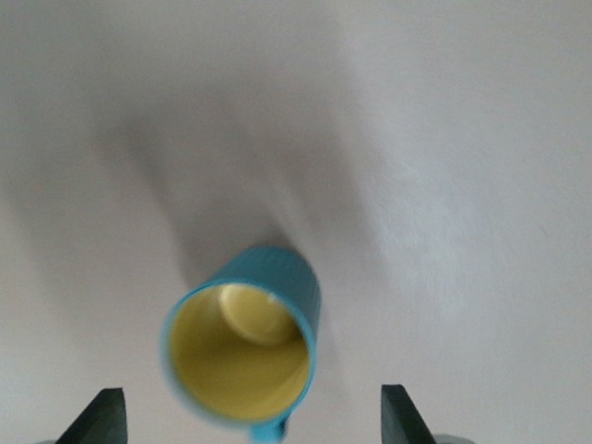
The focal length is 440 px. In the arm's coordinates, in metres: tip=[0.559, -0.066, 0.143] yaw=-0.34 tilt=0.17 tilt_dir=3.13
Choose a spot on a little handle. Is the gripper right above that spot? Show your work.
Little handle: at (268, 433)
Where the gripper would land: (297, 286)
Gap right in the picture: about -0.007 m
Gap up in the picture: about -0.060 m
Picture right, in the arm's axes = (cos(yaw), sin(yaw)) = (cos(-0.34), sin(-0.34)) = (0.943, -0.333)
Picture up, in the arm's axes = (-sin(yaw), cos(yaw)) = (0.333, 0.943)
Move = gap right * picture right + gap up * picture up = -0.007 * (0.943, -0.333) + (-0.060) * (0.333, 0.943) = (-0.027, -0.054) m
Target = tip + move = (0.559, -0.066) + (-0.027, -0.054) = (0.532, -0.120) m
Distance to move = sqrt((-0.027)^2 + (-0.054)^2) = 0.060 m
Lined up (within 0.02 m)? 0.060 >= 0.02, so no
